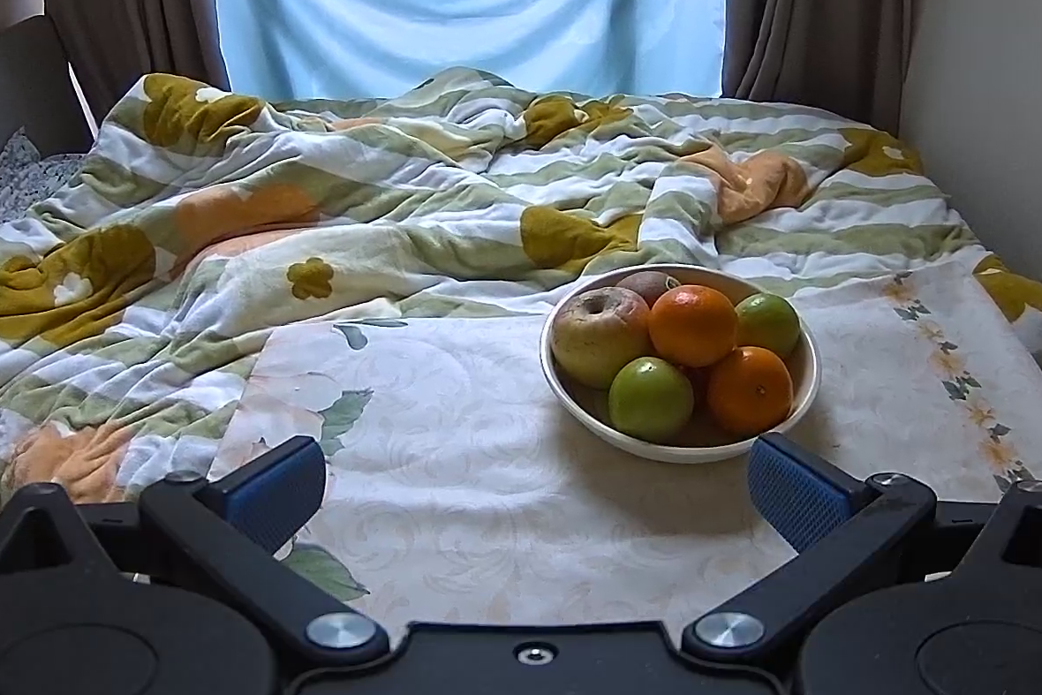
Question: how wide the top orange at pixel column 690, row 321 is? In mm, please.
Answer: Looks like 58 mm.

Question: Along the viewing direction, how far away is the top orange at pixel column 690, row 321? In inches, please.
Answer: It's 15.7 in away.

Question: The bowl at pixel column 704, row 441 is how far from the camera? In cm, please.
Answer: It's roughly 40.3 cm from the lens.

